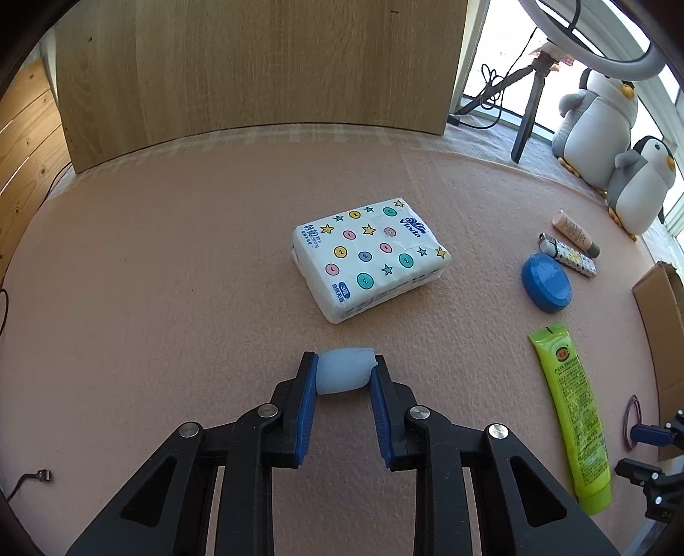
Query: What distance separates the surface at <390, 451> from the camera?
Result: approximately 66 mm
Query: The surface at <306, 227> to the surface at <326, 250>, how far?
Result: approximately 20 mm
Query: Is the surface at <331, 187> less than 370 mm away from where the picture was taken? Write 1 for yes and 0 for no.
Result: 1
Query: depth of the surface at <326, 250>
Result: approximately 129 mm
